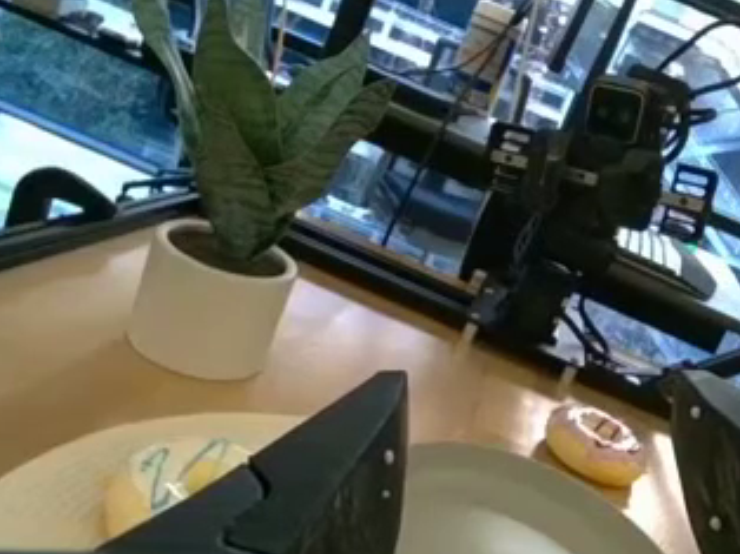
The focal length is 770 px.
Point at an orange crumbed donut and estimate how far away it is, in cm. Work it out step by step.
Location: (595, 442)
Opposite edges: (547, 421), (644, 469)
Apparent size = sqrt((644 - 547)^2 + (469 - 421)^2) = 108 px
Physical size ≈ 8.2 cm
Depth = focal length * physical size / apparent size = 770 * 8.2 / 108 = 58.5 cm
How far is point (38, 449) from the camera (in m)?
0.363
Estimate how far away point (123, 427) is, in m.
0.400
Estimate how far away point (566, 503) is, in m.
0.476
